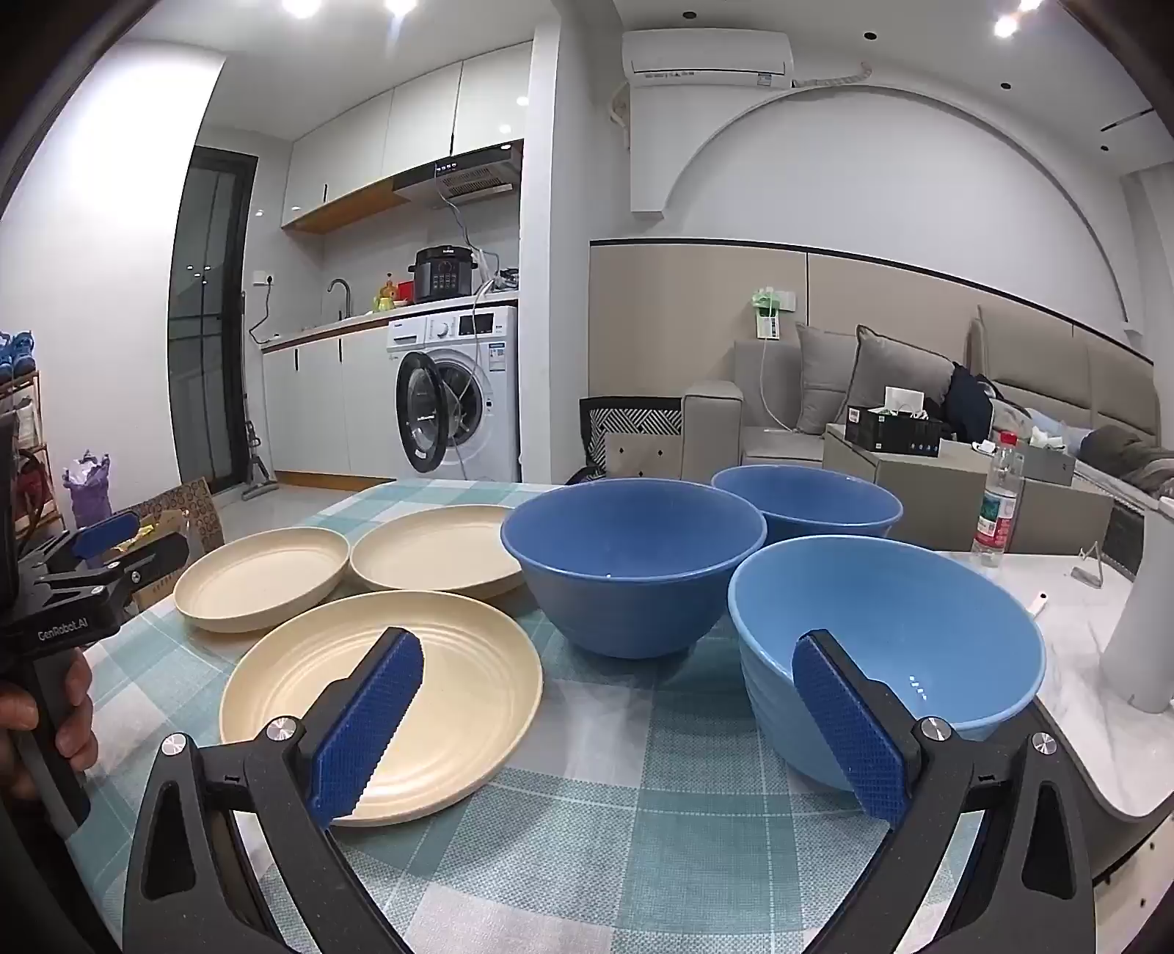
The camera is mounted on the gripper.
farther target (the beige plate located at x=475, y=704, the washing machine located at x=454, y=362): The washing machine.
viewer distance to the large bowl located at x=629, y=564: 34.5 cm.
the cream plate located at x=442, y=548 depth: 43.9 cm.
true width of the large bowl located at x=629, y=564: 10.7 cm.
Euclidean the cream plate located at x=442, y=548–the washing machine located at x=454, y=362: 141.9 cm.
